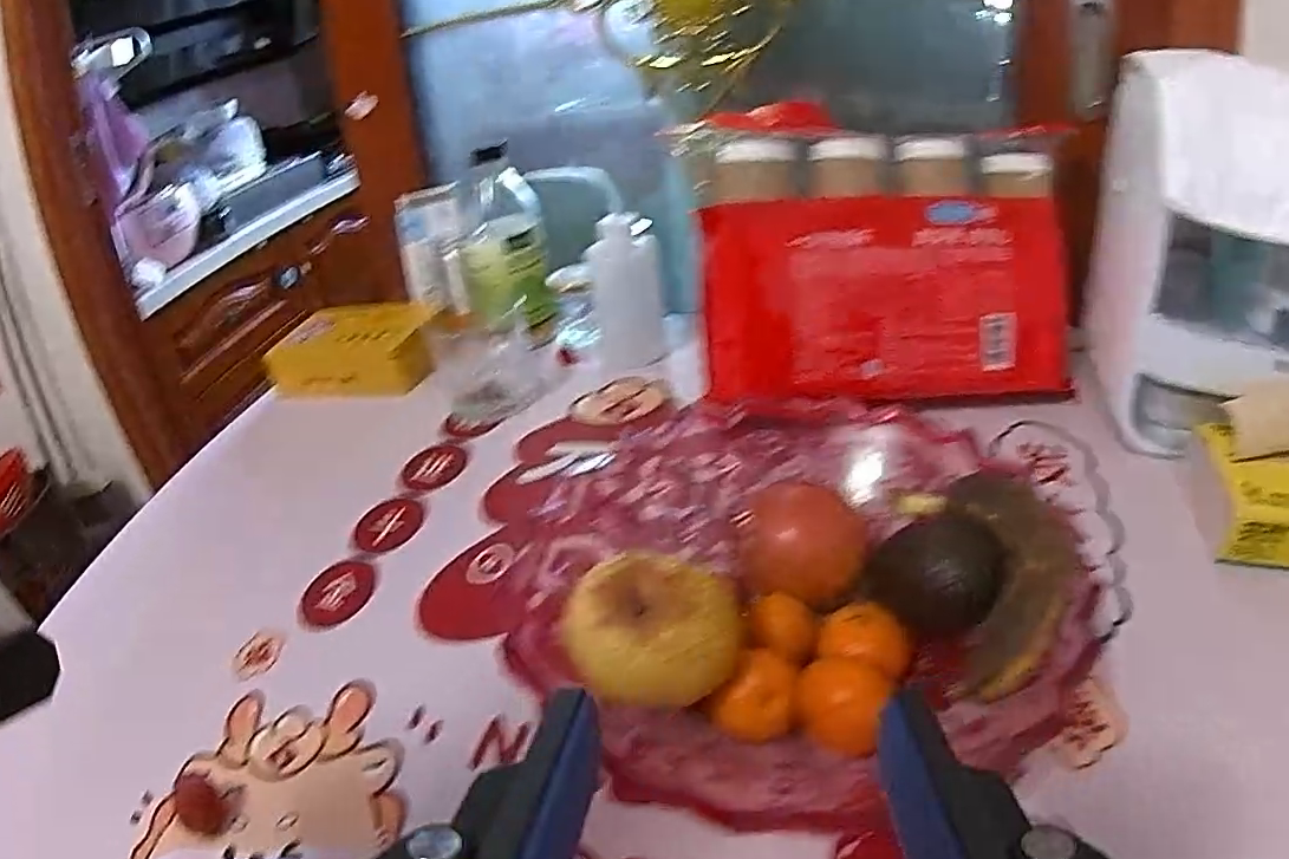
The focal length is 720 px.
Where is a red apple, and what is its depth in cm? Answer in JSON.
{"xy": [804, 541], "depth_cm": 35.3}
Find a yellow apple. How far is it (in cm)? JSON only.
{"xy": [650, 630], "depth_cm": 27.2}
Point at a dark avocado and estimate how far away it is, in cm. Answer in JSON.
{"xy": [933, 577], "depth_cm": 32.0}
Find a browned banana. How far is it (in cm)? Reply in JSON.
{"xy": [1032, 586], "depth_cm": 29.1}
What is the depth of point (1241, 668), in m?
0.331
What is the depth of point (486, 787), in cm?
9.1
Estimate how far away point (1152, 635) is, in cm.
35.7
